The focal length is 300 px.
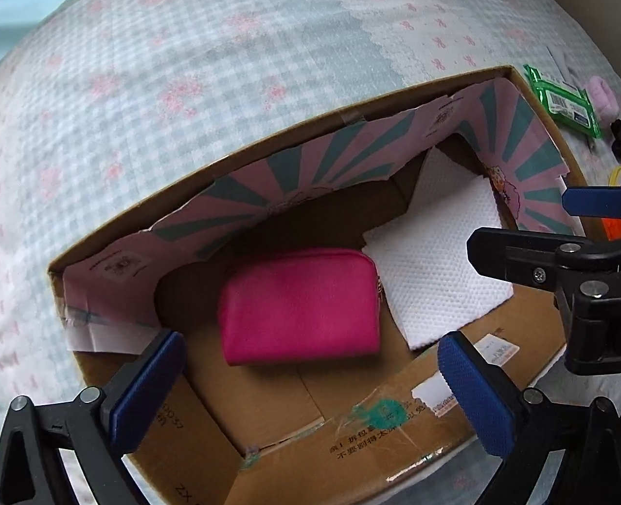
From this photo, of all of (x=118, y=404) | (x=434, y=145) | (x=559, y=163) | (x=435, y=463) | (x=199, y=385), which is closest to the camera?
(x=118, y=404)

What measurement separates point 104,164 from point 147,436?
0.745ft

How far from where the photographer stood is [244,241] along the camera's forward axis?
0.209 meters

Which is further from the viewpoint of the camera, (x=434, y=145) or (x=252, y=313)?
(x=434, y=145)

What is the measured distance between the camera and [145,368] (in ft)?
0.270

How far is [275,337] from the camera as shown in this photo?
16.5cm

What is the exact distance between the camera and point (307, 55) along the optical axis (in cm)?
23.7

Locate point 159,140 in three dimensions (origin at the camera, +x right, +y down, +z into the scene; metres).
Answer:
(-0.131, -0.096, 0.222)

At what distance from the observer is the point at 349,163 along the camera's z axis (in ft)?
0.576

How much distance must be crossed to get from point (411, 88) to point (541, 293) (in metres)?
0.166

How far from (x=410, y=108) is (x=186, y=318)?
197 mm

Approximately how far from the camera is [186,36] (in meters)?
0.235

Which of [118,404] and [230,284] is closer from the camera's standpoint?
[118,404]

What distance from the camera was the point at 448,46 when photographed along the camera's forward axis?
0.809 feet

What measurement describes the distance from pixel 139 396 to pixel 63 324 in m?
0.078

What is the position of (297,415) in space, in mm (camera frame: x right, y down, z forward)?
(-10, 121, 199)

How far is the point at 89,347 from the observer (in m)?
0.115

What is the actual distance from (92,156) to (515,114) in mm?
359

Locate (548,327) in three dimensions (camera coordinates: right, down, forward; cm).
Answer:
(14.5, 4.7, 13.5)

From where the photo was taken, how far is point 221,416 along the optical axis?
0.195 metres

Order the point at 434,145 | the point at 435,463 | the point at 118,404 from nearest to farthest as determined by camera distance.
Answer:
the point at 118,404 → the point at 435,463 → the point at 434,145

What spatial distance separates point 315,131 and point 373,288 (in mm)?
97

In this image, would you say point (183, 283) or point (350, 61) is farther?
point (350, 61)
